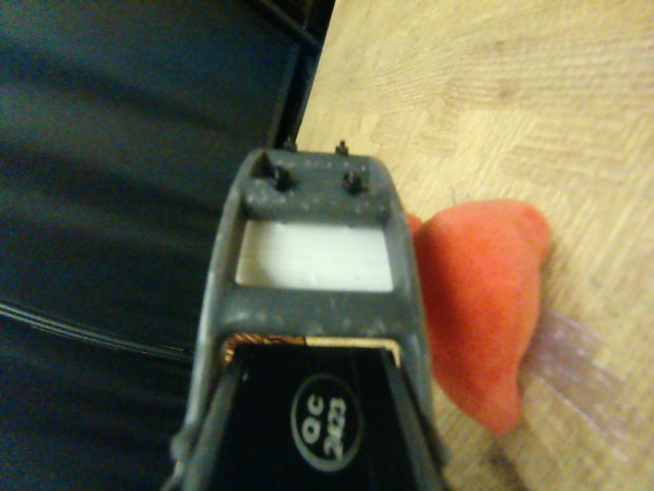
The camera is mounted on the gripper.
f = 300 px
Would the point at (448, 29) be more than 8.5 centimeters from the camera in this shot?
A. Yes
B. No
A. Yes
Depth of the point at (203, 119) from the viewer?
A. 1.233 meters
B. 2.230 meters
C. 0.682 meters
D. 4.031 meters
C. 0.682 meters
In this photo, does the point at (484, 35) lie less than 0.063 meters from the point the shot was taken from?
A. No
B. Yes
A. No
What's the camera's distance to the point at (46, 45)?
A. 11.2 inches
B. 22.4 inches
B. 22.4 inches
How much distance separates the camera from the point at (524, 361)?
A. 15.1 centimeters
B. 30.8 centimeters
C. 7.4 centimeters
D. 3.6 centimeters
C. 7.4 centimeters
